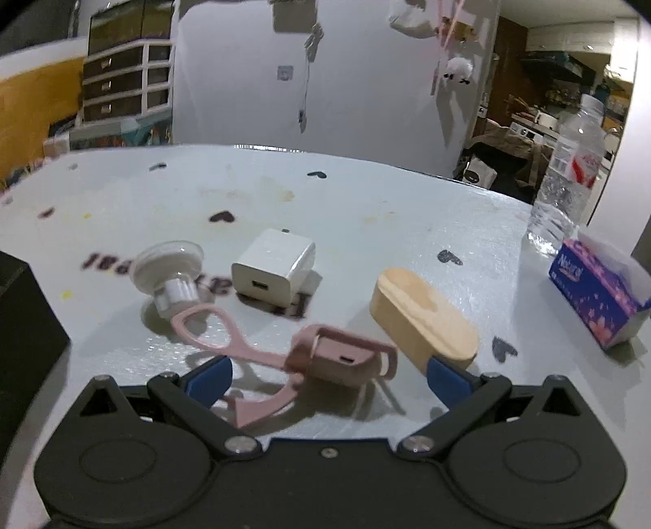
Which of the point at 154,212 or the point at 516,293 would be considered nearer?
the point at 516,293

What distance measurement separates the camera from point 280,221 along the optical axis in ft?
0.987

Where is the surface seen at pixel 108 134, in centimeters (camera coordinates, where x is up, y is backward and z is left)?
(50.3, -73.3, 76.6)

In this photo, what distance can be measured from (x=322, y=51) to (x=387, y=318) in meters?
0.998

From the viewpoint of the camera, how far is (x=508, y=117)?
2320 mm

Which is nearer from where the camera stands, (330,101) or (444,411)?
(444,411)

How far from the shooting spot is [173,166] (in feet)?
1.321

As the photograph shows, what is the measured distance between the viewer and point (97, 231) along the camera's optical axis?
0.833 ft

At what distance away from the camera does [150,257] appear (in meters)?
0.165

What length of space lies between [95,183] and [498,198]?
2.202 ft

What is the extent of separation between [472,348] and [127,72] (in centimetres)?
119.6

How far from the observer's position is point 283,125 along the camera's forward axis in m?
0.982

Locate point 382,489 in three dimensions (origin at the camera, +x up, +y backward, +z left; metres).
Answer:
(-0.036, -0.043, -0.009)

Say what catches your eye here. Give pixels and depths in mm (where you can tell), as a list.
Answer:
- water bottle (569, 175)
- tissue pack (598, 291)
- white charger cube (274, 263): 202 mm
- oval wooden block (422, 322): 179 mm
- white suction cap (171, 269): 172 mm

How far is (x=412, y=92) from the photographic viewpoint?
2.789 feet

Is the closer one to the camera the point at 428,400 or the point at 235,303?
the point at 428,400

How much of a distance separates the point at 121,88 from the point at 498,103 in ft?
10.376

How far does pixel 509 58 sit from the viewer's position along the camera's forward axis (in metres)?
2.035
